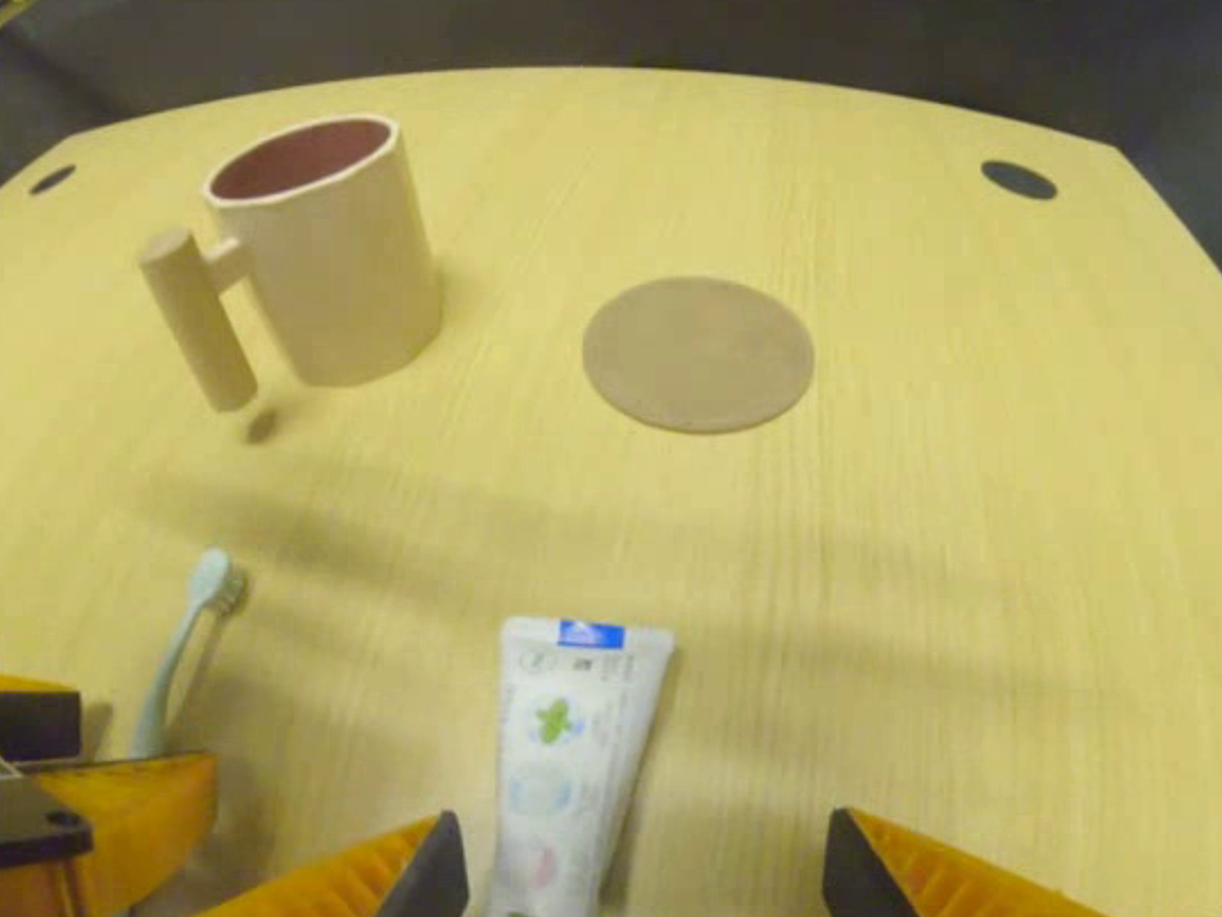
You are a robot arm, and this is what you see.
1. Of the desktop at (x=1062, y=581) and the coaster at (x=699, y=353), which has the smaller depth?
the desktop
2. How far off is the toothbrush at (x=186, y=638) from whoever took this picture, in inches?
8.0 in
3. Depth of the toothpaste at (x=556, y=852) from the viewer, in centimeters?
16.3 cm
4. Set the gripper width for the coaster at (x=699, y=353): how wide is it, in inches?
3.7 in
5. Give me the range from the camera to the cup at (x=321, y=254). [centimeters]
22.5 cm
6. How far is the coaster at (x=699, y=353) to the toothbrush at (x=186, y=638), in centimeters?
23.1 cm
